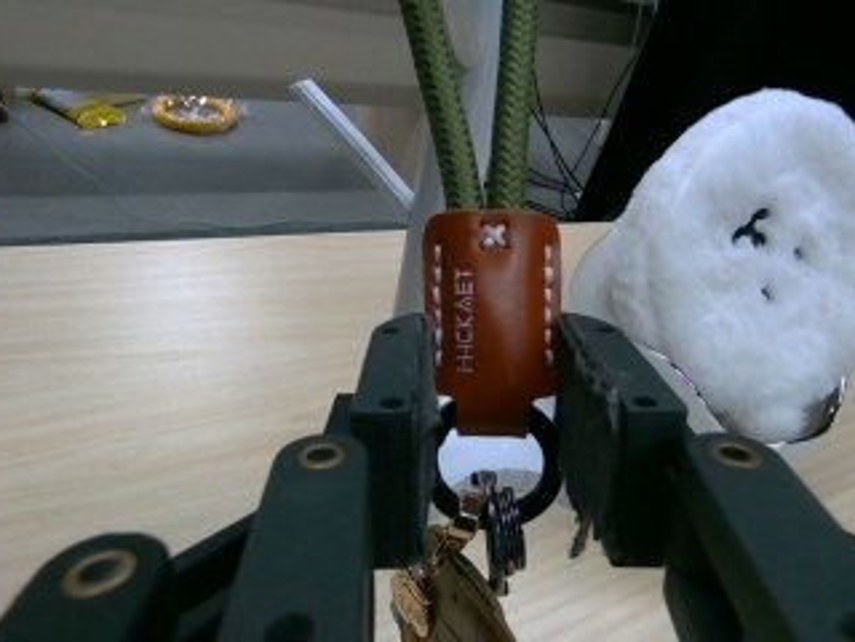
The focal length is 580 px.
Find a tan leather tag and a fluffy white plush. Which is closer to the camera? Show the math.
Tan leather tag: pixel (490, 247), depth ≈ 8.4 cm
Fluffy white plush: pixel (765, 300), depth ≈ 24.7 cm
Compare the depths: 8.4 < 24.7
Answer: tan leather tag
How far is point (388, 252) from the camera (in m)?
0.420
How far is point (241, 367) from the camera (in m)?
0.304
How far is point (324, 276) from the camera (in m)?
0.382
